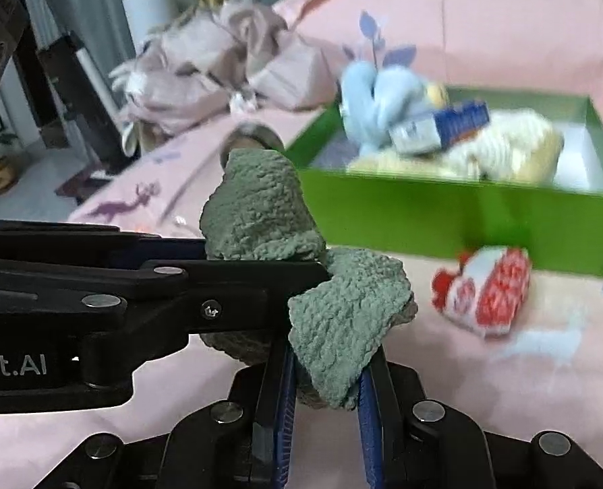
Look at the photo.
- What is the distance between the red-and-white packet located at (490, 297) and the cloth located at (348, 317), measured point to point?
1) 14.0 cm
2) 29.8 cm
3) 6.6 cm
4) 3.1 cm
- 1
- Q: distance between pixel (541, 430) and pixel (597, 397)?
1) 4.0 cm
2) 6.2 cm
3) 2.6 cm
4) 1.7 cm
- 1
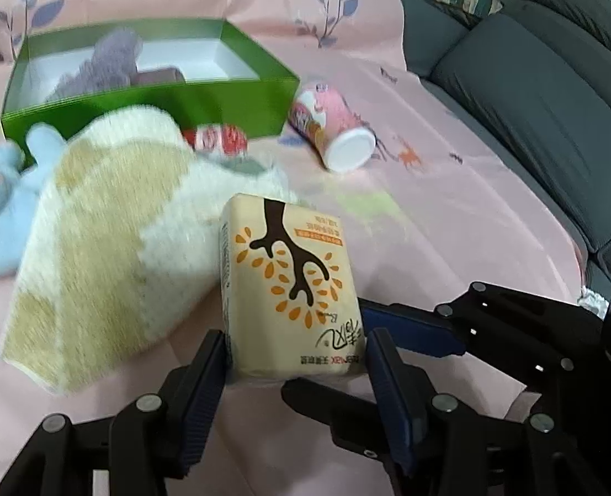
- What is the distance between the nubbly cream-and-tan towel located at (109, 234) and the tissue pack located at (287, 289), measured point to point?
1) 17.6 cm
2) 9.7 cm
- 2
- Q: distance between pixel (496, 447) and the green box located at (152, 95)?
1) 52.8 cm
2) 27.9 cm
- 2
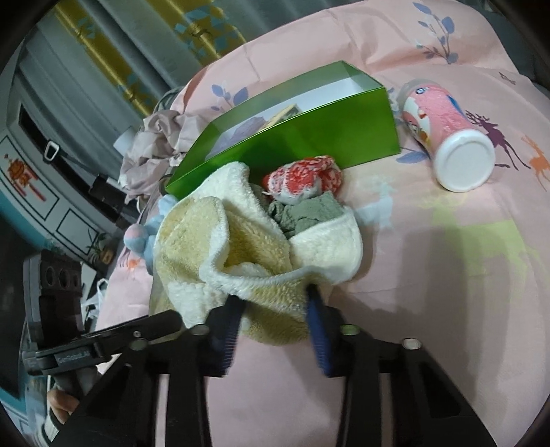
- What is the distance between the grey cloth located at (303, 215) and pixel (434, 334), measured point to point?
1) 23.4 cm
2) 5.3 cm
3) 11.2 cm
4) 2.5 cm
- 3
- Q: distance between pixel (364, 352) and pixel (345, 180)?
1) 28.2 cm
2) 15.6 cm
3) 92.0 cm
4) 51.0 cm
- 2
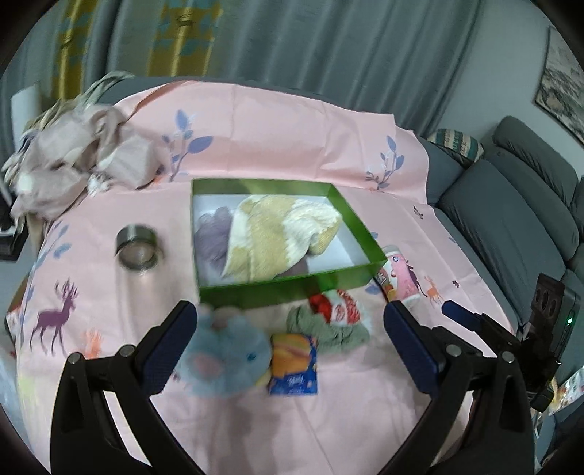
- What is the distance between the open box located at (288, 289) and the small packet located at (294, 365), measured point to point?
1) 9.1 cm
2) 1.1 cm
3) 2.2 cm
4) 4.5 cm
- 1
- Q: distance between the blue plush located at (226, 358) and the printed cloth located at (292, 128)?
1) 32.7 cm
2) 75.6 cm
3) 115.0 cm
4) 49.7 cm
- 4
